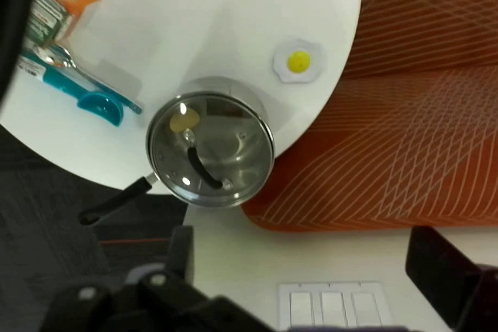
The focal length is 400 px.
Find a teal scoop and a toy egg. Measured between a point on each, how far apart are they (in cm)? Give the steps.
Teal scoop: at (103, 106), depth ≈ 54.3 cm
Toy egg: at (299, 61), depth ≈ 48.7 cm
Difference in the image plane ≈ 26.1 cm
Depth difference = 54.3 − 48.7 = 5.6 cm
Distance = √(difference in the image plane² + depth difference²) = √(26.1² + 5.6²) = 26.7 cm
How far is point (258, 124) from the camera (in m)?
0.483
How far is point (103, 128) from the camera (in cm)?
58.3
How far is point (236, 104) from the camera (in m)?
0.471
